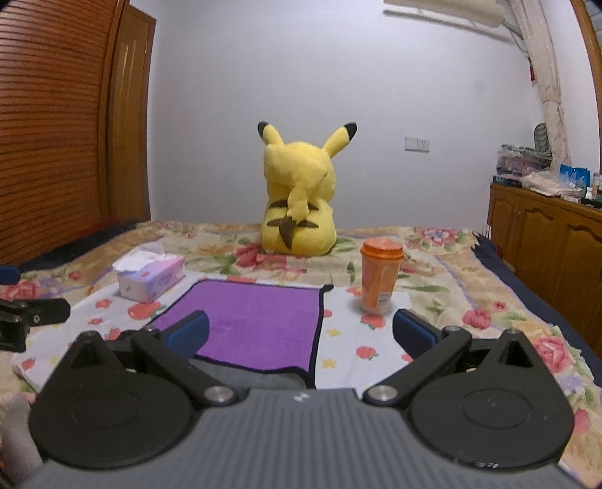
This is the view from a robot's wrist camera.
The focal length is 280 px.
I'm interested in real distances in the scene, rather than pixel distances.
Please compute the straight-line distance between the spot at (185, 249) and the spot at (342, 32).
About 1714 mm

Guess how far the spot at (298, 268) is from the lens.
About 775 mm

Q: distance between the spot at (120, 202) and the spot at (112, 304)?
About 1528 mm

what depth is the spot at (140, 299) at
About 506 mm

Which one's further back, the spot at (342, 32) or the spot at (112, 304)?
The spot at (342, 32)

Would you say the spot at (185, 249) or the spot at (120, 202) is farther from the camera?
The spot at (120, 202)

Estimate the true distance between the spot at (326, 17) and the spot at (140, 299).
About 2004 mm

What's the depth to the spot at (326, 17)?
About 1437 mm

